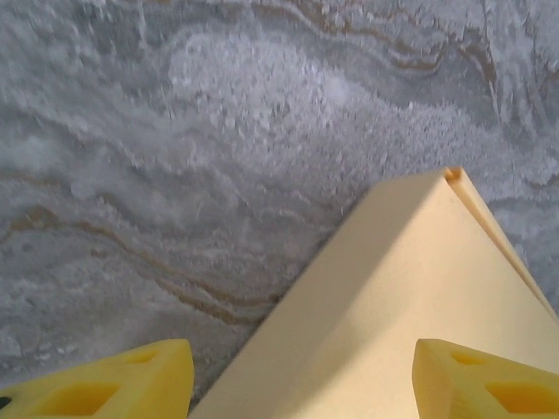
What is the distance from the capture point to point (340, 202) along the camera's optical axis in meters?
0.155

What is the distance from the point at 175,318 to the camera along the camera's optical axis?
12.7 centimetres

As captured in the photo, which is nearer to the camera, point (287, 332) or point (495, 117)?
point (287, 332)

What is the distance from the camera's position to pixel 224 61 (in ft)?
0.448

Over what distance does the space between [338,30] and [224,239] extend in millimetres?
96

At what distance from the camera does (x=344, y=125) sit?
15.7 cm

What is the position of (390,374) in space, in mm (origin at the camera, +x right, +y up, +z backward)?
(32, -47, -110)

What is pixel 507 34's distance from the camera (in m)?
0.206

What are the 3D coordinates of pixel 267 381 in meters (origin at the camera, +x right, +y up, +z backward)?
(-0.003, -0.048, -0.108)

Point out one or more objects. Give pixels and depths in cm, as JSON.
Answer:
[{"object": "paper box", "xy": [402, 313], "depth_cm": 11.2}]

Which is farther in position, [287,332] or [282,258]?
[282,258]

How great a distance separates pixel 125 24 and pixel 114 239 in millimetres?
66

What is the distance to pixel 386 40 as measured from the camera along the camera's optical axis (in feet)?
0.552

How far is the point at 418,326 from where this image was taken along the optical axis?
0.376 ft

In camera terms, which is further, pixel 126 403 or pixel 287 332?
pixel 287 332

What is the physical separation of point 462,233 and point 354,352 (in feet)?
0.172

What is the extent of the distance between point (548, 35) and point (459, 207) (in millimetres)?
175

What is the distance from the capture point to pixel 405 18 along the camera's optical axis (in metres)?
0.174
